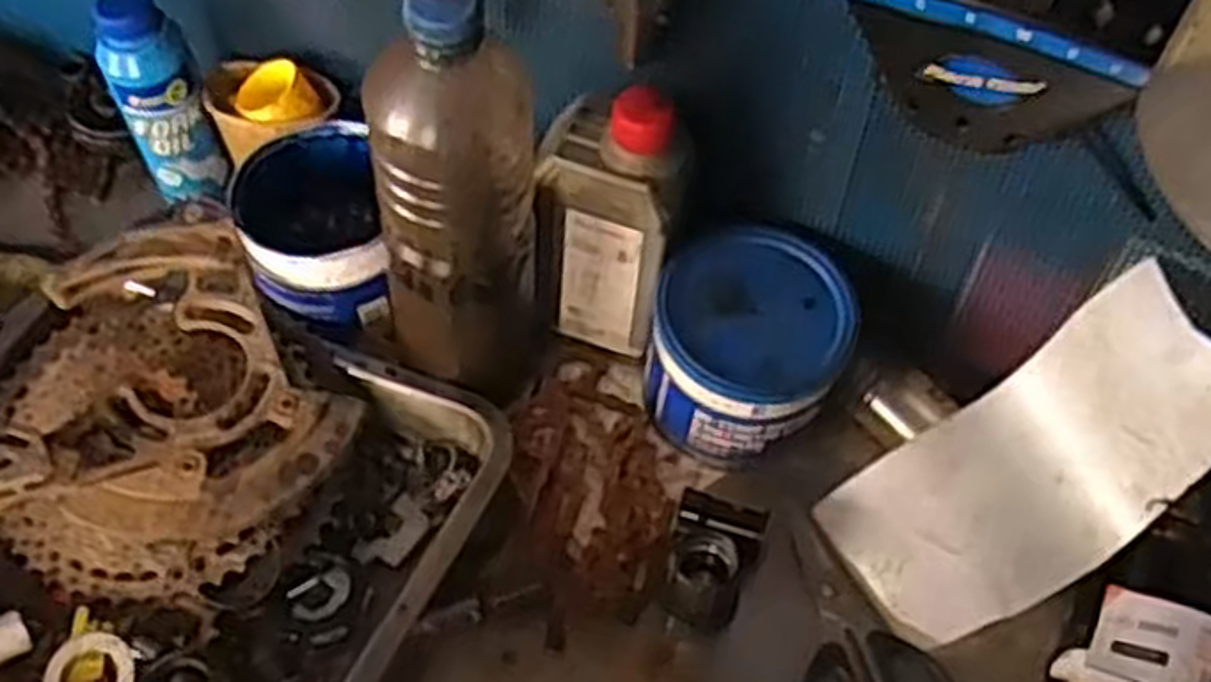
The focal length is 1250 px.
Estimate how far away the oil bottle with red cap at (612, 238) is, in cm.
66.6
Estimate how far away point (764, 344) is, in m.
0.64
